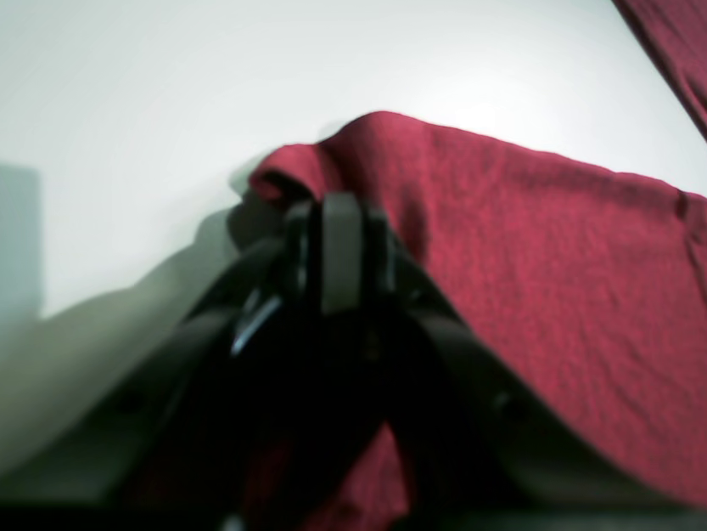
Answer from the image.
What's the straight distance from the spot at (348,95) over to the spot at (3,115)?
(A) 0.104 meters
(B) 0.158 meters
A
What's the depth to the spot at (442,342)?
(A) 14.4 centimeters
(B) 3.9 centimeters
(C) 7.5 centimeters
C
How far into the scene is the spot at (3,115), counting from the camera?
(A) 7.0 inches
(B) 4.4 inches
B
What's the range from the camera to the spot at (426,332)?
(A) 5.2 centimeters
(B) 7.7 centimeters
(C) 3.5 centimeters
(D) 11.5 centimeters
B
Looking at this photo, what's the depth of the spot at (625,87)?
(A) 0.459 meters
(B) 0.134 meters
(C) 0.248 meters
C
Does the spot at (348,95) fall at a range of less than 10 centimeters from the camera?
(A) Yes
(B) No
B
